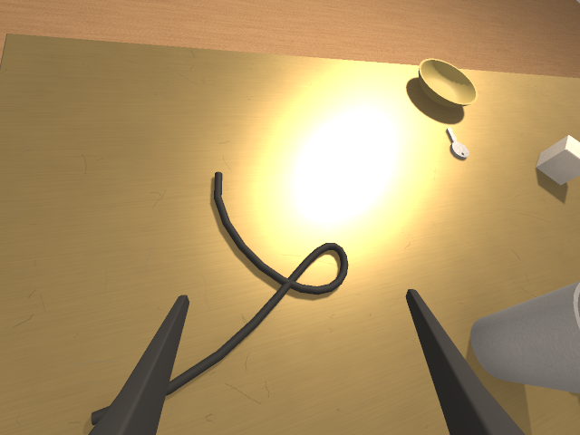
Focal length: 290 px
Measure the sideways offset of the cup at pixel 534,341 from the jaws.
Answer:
Maybe 15.6cm to the right.
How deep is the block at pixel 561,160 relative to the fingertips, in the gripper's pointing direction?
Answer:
Roughly 24.9cm.
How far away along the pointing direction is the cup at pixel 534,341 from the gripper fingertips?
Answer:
Around 1.9cm to go.
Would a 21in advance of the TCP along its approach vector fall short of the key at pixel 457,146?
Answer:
no
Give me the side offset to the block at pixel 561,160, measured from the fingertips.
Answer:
My estimate is 34.0cm to the right.
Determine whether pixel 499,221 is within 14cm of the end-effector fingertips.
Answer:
no
